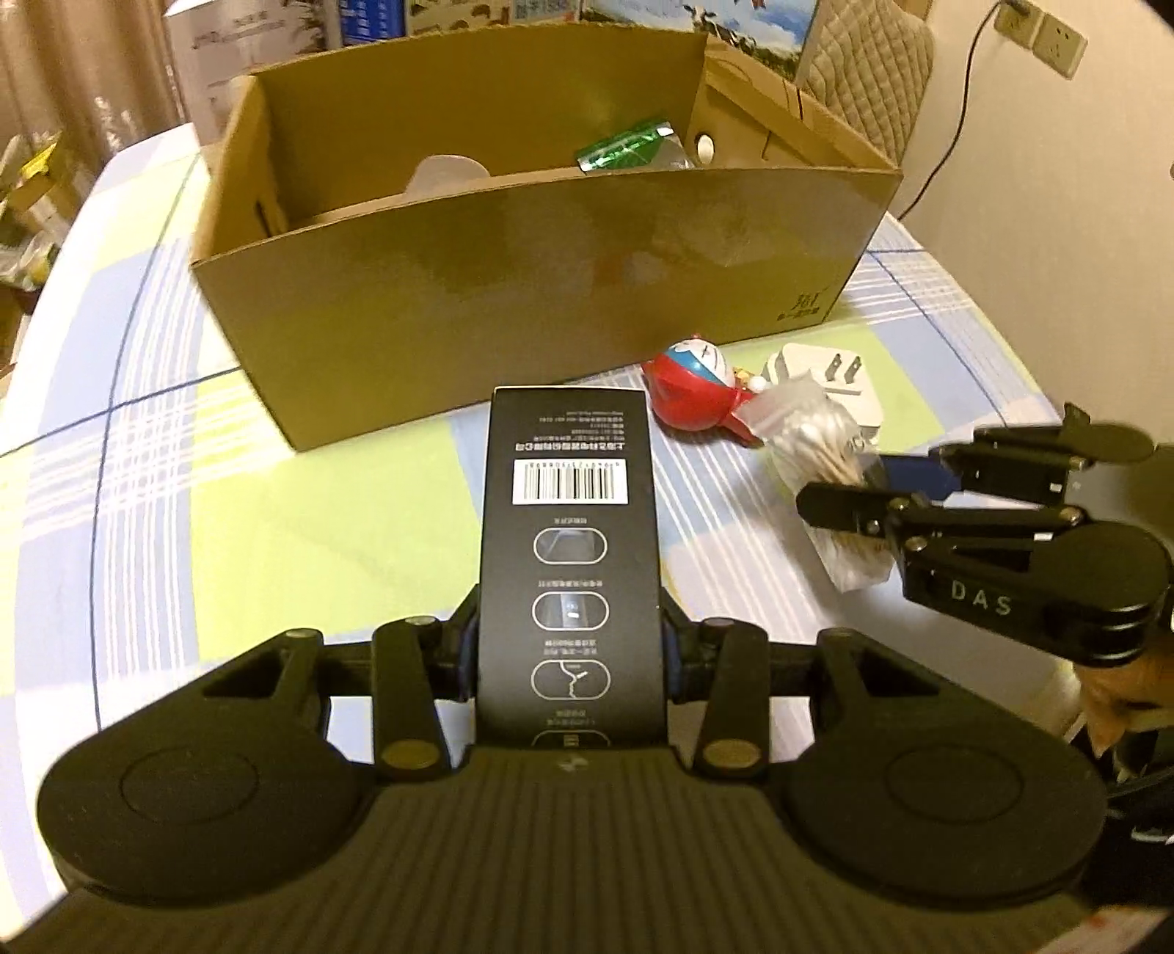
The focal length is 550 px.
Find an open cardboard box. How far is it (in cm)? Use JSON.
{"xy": [529, 265], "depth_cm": 20.6}
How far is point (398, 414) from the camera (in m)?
0.259
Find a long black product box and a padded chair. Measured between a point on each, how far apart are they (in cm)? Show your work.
Long black product box: pixel (571, 543), depth ≈ 12.5 cm
Padded chair: pixel (866, 52), depth ≈ 58.6 cm
Difference across the image ≈ 82.0 cm
Depth difference = 58.6 − 12.5 = 46.1 cm
Total distance = √(difference across the image² + depth difference²) = √(82.0² + 46.1²) = 94.1 cm
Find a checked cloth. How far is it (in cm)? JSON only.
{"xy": [183, 478], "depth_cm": 23.9}
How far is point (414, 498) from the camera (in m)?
0.248
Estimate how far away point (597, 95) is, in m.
0.341
